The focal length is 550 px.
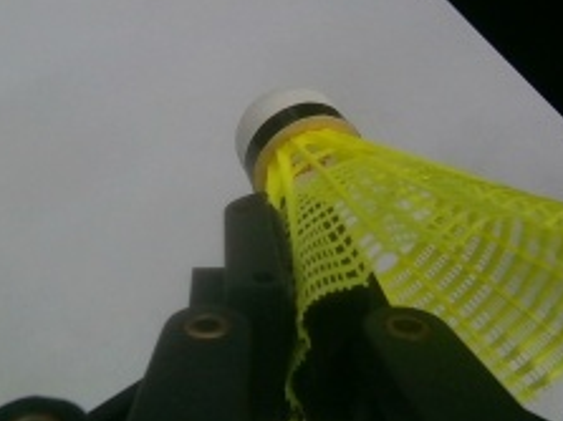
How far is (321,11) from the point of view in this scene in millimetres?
486

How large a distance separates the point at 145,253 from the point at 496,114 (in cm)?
36.1

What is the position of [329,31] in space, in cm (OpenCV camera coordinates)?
(4.0, -15.5, 47.8)

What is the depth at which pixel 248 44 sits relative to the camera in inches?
17.02

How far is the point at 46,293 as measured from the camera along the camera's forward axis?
0.935 ft

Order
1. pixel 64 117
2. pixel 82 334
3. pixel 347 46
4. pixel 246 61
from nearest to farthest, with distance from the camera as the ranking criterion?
pixel 82 334 < pixel 64 117 < pixel 246 61 < pixel 347 46

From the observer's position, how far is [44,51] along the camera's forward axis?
34.8 centimetres

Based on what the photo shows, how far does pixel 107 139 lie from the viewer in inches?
13.42

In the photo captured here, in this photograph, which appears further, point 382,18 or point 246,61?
point 382,18

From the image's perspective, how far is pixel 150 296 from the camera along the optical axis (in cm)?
31.0

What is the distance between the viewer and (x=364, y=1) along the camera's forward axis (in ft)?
1.699

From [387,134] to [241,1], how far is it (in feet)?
0.534

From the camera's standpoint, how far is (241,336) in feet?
0.231

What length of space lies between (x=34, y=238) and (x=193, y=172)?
0.362 feet

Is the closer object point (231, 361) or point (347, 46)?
point (231, 361)

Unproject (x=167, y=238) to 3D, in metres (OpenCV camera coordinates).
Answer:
(-0.070, 0.017, 0.330)

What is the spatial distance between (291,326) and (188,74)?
34.0 centimetres

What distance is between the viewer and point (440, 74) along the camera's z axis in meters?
0.516

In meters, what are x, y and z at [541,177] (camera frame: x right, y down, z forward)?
(0.228, -0.029, 0.510)

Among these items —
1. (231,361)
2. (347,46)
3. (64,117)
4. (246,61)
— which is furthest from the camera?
(347,46)

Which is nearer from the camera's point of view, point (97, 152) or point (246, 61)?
point (97, 152)

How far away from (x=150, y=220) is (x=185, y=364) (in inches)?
10.83
